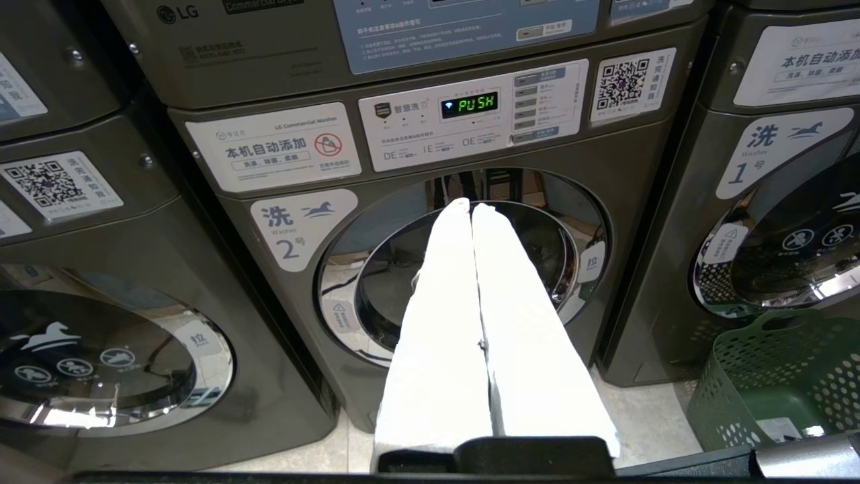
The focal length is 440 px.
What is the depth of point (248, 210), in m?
0.599
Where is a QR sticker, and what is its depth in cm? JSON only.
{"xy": [58, 180], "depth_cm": 52.8}
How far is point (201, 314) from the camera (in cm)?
75.1
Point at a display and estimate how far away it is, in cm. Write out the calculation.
Location: (479, 103)
Edge pixels: (441, 110), (497, 99)
Span in the image = sqrt((497 - 441)^2 + (110 - 99)^2) = 57 px
Real span ≈ 6.8 cm
Depth = focal length * real span / span in the image = 440 * 6.8 / 57 = 52.5 cm
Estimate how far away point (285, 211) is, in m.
0.607
